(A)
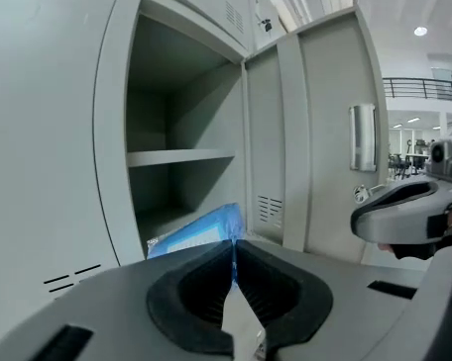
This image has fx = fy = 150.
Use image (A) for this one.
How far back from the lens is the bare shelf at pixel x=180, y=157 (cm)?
Around 26.4 centimetres.
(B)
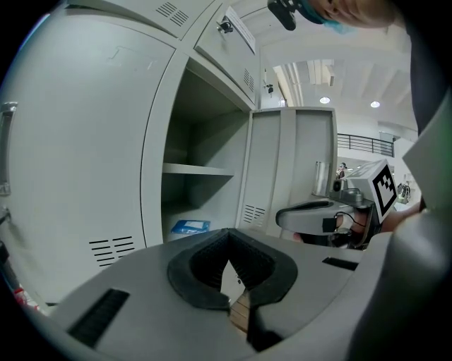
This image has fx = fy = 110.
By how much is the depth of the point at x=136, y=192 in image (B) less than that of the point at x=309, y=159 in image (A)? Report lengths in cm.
10.0 centimetres.
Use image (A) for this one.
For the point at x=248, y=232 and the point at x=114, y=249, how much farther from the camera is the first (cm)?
Around 23.3 centimetres.
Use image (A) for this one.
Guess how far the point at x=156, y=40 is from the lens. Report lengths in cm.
Around 21.3 centimetres.
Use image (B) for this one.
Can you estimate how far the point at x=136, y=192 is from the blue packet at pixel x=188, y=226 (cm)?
Around 25.8 centimetres.
